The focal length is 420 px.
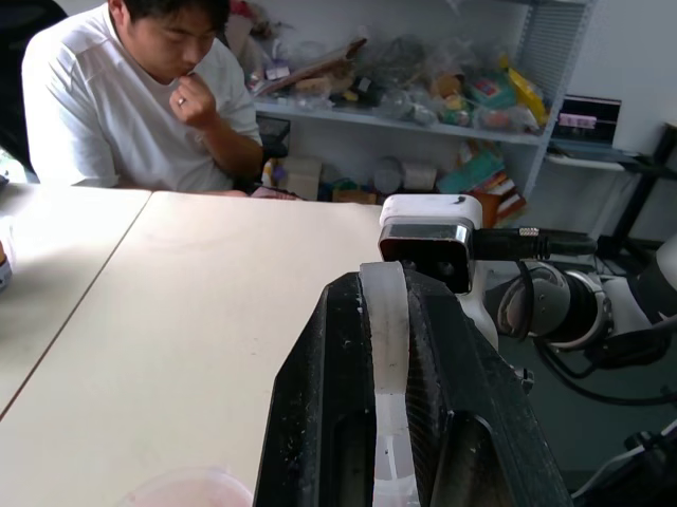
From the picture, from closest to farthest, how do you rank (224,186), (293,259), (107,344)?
(107,344)
(293,259)
(224,186)

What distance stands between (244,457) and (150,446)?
70 millimetres

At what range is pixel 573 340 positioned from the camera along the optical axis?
0.322 meters

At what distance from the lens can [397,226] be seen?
0.188m

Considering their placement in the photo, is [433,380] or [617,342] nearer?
[433,380]

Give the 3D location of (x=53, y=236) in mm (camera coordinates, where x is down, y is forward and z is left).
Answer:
(-27, 532, 358)

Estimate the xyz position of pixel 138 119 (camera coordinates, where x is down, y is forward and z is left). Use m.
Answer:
(-0.275, 0.834, 0.392)

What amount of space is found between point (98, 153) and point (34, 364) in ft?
1.960

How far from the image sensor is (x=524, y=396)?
0.209 ft

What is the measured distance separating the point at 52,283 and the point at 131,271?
0.079m

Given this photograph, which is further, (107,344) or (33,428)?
(107,344)

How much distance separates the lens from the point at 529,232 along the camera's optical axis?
18.5 cm

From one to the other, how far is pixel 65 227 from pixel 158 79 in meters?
0.418

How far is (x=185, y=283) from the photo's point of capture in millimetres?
485

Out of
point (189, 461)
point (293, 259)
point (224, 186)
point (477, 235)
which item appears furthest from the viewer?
point (224, 186)

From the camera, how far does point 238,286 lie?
0.492 metres

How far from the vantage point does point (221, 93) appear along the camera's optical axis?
94.8cm

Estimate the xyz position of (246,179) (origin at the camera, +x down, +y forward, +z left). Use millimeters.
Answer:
(-205, 1101, 229)

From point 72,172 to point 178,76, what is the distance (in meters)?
0.279

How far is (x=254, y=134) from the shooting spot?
106.3cm

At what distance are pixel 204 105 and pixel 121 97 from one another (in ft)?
0.507

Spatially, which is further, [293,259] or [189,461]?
[293,259]

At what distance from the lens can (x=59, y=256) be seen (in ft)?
1.629
